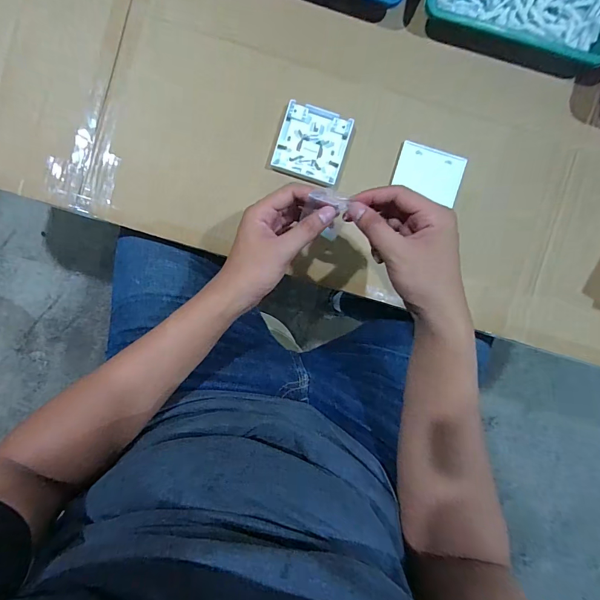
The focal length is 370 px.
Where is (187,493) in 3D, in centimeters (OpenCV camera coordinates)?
(-9.0, 15.2, 27.9)

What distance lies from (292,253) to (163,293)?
7.81 inches

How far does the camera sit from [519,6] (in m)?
0.48

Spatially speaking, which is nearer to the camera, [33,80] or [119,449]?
[119,449]

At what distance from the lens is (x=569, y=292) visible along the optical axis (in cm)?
54.0

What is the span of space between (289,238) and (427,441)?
0.783 ft

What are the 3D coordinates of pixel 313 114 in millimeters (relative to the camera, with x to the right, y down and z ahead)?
(14, -238, 471)

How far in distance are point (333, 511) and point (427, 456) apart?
11.7 centimetres

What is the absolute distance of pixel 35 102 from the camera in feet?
1.42

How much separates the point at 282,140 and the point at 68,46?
0.30 meters

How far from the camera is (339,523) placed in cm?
30.3

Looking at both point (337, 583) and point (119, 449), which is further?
point (119, 449)

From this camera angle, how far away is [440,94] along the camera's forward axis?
514mm

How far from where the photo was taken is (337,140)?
483 millimetres

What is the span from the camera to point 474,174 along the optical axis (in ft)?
1.67

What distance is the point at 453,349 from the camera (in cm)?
34.7

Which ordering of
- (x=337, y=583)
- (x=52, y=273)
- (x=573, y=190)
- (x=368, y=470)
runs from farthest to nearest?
(x=52, y=273)
(x=573, y=190)
(x=368, y=470)
(x=337, y=583)

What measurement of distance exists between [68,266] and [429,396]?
118.5 cm

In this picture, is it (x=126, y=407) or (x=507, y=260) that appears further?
(x=507, y=260)

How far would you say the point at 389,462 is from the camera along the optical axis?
42.5cm

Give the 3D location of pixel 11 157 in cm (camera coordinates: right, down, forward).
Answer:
(-37.9, -18.8, 43.2)

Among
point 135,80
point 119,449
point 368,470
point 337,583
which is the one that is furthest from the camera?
point 135,80

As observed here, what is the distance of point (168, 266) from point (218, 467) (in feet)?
0.91
